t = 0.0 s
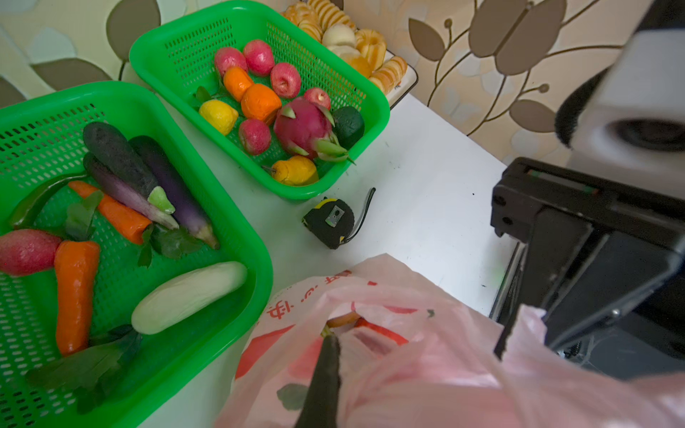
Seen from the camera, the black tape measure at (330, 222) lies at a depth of 37.2 cm.
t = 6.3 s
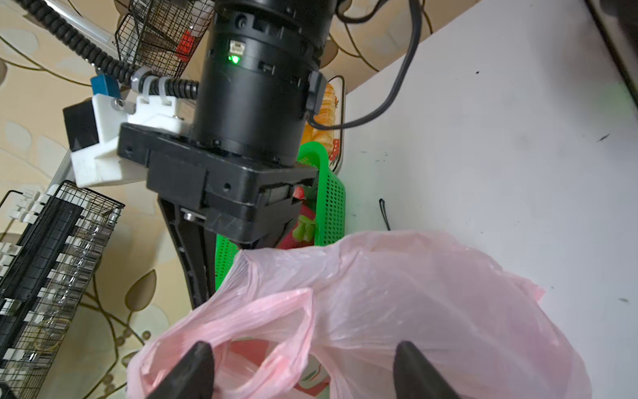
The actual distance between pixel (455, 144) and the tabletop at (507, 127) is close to 6.1 cm.
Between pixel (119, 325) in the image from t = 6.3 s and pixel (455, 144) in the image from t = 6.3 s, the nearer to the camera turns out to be pixel (455, 144) in the image from t = 6.3 s.
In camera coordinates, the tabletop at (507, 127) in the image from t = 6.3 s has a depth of 34.7 cm.
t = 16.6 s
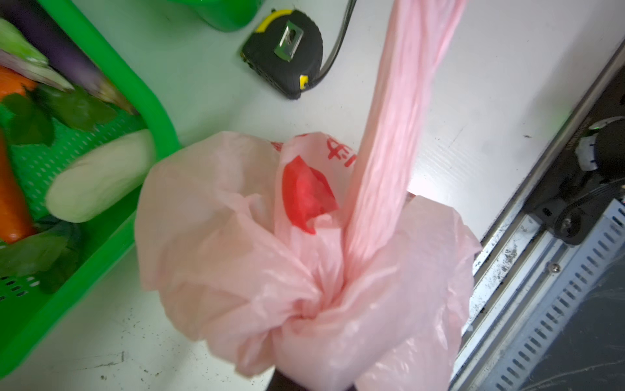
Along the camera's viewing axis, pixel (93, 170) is 19.5 cm out.
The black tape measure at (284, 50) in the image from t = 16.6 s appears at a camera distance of 21.3 cm.
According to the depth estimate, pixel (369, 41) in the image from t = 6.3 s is 59.2 cm from the camera.
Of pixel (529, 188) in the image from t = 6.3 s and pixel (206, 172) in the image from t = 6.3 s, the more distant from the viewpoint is pixel (529, 188) in the image from t = 6.3 s.
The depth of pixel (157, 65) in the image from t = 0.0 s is 37.9 cm.
